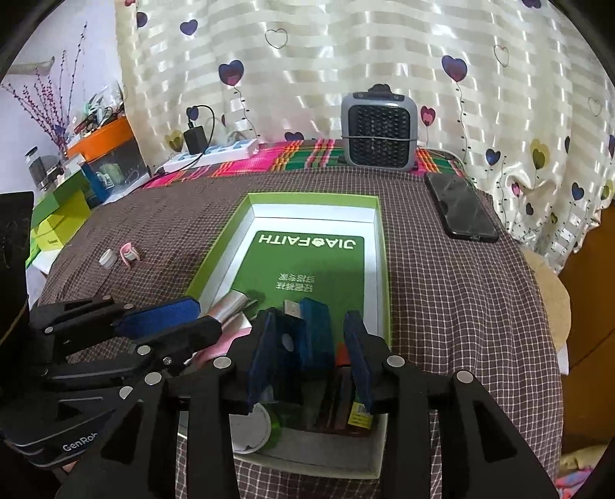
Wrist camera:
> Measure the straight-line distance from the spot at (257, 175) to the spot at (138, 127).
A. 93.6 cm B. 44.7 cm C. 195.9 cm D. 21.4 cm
B.
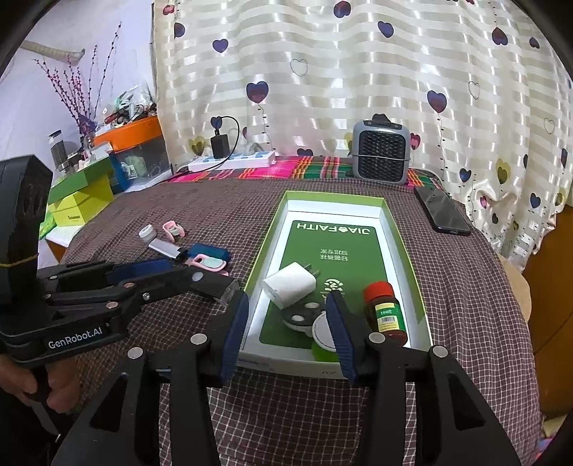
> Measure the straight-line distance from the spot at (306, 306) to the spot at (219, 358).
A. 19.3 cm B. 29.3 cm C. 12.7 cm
C.
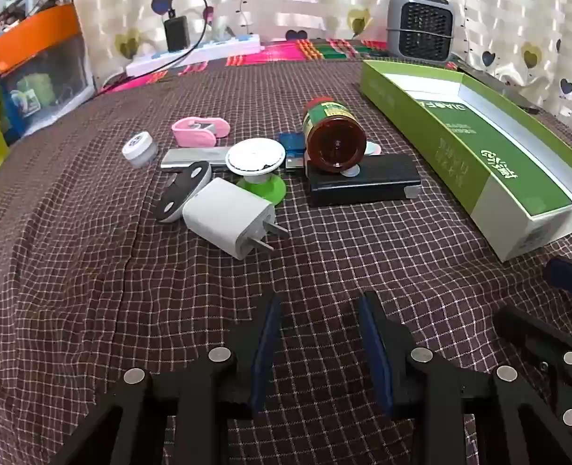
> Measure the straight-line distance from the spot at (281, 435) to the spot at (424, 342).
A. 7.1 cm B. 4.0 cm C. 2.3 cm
A.
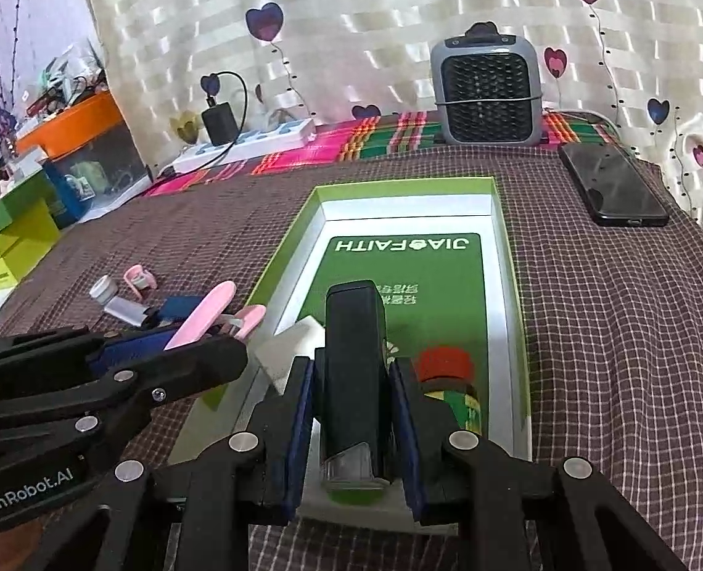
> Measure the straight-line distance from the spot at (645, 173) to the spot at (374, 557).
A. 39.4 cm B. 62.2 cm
A.
